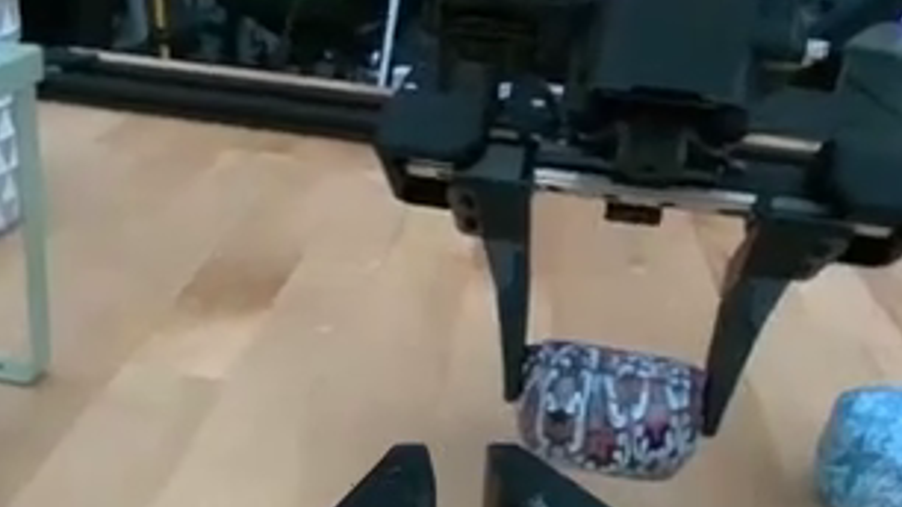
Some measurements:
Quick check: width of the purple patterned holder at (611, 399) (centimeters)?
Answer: 4.1 centimeters
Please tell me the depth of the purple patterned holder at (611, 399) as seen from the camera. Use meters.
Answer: 0.314 meters
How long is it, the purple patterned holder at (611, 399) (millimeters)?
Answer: 58 millimeters
